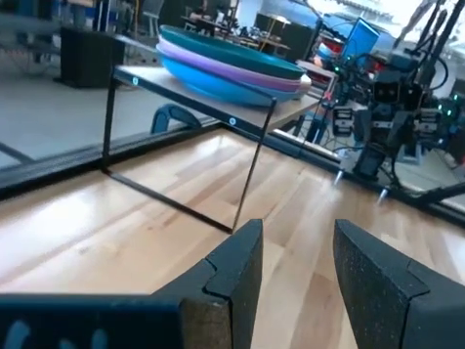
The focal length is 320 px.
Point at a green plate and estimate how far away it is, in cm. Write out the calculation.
Location: (220, 50)
Endpoints: (161, 33), (301, 75)
Size in the image = sqrt((301 - 161)**2 + (75 - 33)**2) = 146 px
Real size ~ 17.0 cm
Distance = focal length * real size / size in the image = 320 * 17.0 / 146 = 37.3 cm
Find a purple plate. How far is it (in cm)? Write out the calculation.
Location: (244, 76)
Endpoints: (157, 46), (297, 89)
Size in the image = sqrt((297 - 157)**2 + (89 - 46)**2) = 146 px
Real size ~ 17.2 cm
Distance = focal length * real size / size in the image = 320 * 17.2 / 146 = 37.7 cm
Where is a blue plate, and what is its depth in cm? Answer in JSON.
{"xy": [220, 89], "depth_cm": 36.1}
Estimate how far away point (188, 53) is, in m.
0.345
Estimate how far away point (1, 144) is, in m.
1.956
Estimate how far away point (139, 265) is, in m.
0.309
